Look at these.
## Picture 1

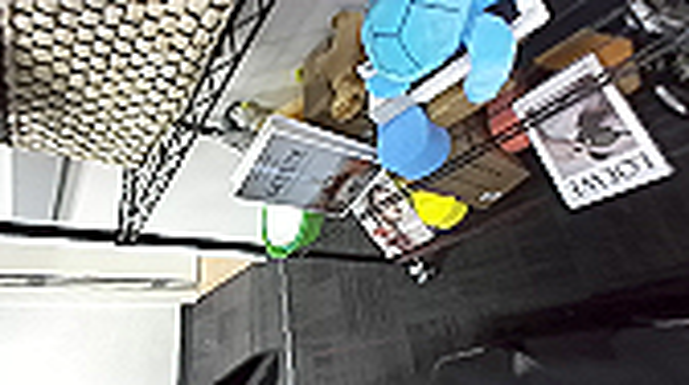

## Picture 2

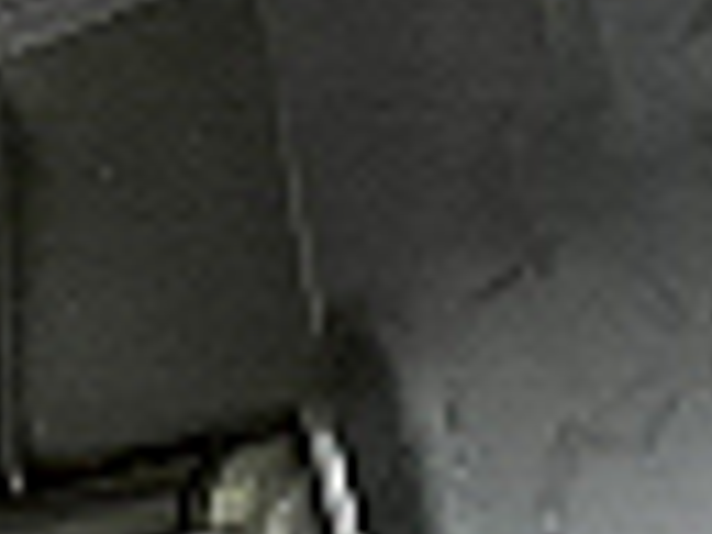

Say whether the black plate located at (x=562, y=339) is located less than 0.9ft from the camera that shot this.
no
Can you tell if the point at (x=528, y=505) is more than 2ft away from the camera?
no
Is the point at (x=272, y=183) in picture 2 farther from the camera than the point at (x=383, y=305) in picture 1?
no
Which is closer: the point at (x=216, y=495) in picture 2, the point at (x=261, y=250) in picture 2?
the point at (x=216, y=495) in picture 2
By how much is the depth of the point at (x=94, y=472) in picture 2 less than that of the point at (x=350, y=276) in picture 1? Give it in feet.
4.0ft
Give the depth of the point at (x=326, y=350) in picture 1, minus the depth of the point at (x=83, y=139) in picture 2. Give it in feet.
3.9ft
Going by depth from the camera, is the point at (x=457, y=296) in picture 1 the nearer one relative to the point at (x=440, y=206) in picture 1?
no
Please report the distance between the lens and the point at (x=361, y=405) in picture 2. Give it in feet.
approx. 1.4ft
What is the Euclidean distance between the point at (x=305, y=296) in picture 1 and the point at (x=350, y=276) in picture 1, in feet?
approx. 1.3ft
